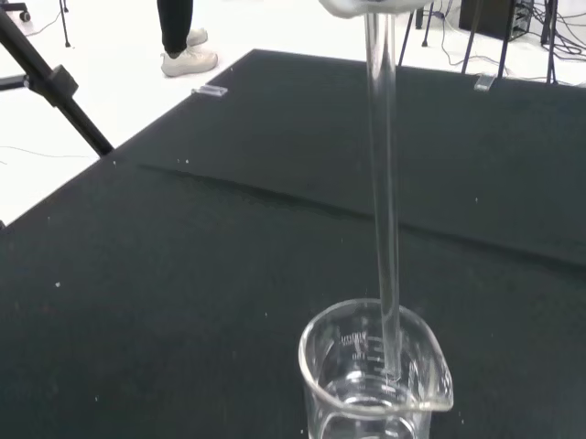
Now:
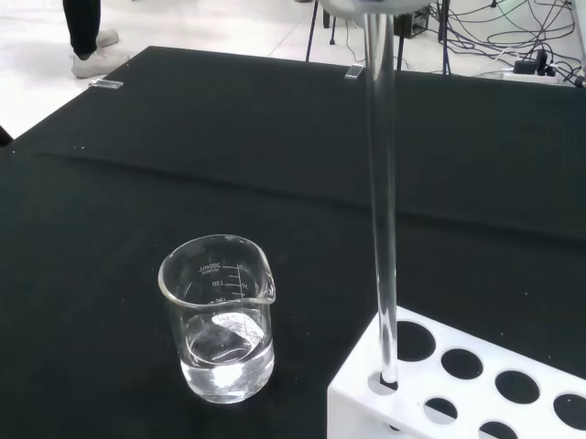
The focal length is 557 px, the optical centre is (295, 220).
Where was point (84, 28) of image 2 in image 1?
[177, 27]
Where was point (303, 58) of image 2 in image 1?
[396, 62]
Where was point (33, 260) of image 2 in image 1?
[135, 291]
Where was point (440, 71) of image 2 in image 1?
[544, 78]
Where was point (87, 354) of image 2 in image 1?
[195, 419]
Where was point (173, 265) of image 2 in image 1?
[316, 333]
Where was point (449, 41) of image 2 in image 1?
[554, 46]
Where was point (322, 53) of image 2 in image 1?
[414, 56]
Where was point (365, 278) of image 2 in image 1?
[530, 349]
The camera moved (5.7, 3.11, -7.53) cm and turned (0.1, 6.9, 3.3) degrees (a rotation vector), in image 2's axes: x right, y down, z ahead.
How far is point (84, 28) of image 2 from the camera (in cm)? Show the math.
Same point in image 1: (177, 27)
Lens distortion: small
With the camera's turn undone = (177, 27) rotated by (-0.1, -6.9, -3.3) degrees = (93, 31)
Parallax in x = 93 - 84 = 9 px, too small to triangulate
Estimated depth ≈ 246.3 cm
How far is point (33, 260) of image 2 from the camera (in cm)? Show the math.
Same point in image 1: (135, 291)
Lens distortion: small
With the camera's turn undone = (135, 291) rotated by (-0.1, -6.9, -3.3) degrees = (64, 307)
Parallax in y = 307 - 260 = 47 px
Pixels from centre = 307 - 220 = 87 px
Depth = (focal length × move down - pixels from centre × move ahead) / parallax = (557 × 3.11 - 87 × (-7.53)) / 47 = (1732.27 - (-655.11)) / 47 = 2387.38 / 47 = 50.8 cm
